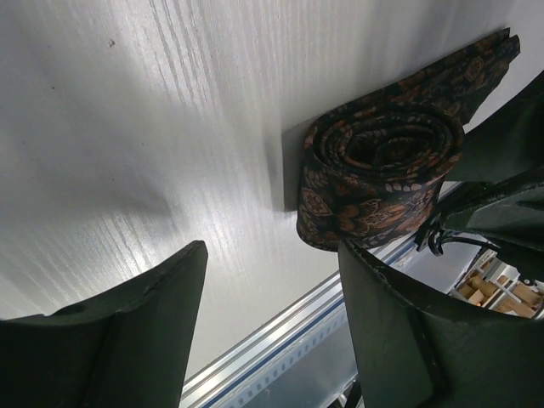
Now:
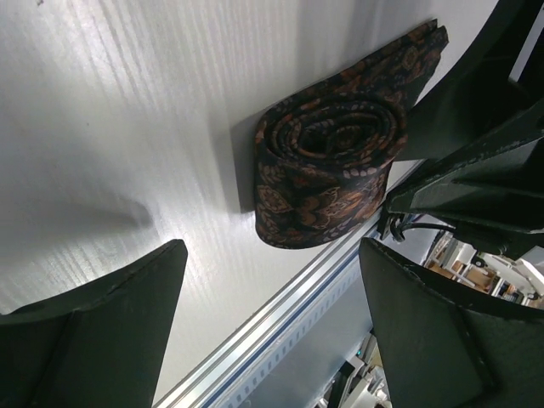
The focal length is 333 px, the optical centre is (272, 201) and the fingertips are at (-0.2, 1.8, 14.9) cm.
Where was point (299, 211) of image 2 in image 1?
[339, 217]
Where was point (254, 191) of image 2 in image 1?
[298, 192]
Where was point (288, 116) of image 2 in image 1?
[340, 123]
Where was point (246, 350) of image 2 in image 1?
[270, 343]
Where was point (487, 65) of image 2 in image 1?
out of view
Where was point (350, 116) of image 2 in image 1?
[405, 127]
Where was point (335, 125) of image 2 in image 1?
[387, 135]
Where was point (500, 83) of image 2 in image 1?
out of view
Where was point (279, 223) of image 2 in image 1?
[318, 226]
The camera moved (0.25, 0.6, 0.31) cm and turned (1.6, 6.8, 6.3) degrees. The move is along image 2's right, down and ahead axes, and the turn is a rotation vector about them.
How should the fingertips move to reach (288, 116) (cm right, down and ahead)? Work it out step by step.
In image 1: (340, 123)
Lens distortion: small
With the camera's turn undone = (340, 123) rotated by (-1.6, -6.8, -6.3) degrees = (291, 129)
Shift in y = 129 − 116 = 13 px
Pixels from centre = 129 − 201 = -72 px
Depth = (focal length × move down − pixels from centre × move ahead) / shift = (333 × 0.6 − (-72) × 0.31) / 13 = (199.8 − (-22.32)) / 13 = 222.12 / 13 = 17.1 cm
Right of the camera = (x − centre x) × depth / focal length = (288 − 272) × 17.1 / 333 = 0.8 cm
Down from the camera = (y − centre y) × depth / focal length = (116 − 201) × 17.1 / 333 = -4.4 cm
Offset = (right, down, depth) − fingertips = (0.8, -4.4, 17.1) − (-0.2, 1.8, 14.9) = (1.0, -6.2, 2.2) cm
Between the fingers? no
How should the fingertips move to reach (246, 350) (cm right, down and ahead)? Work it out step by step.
In image 1: (270, 343)
Lens distortion: small
With the camera's turn undone = (270, 343) rotated by (-1.6, -6.8, -6.3) degrees = (247, 356)
Shift in y = 356 − 350 = 6 px, too small to triangulate
Depth by eye ≈ 29.7 cm
Right of the camera ≈ -2.3 cm
Down from the camera ≈ 13.5 cm
Offset = (right, down, depth) − fingertips = (-2.3, 13.5, 29.7) − (-0.2, 1.8, 14.9) = (-2.1, 11.7, 14.8) cm
Between the fingers? no
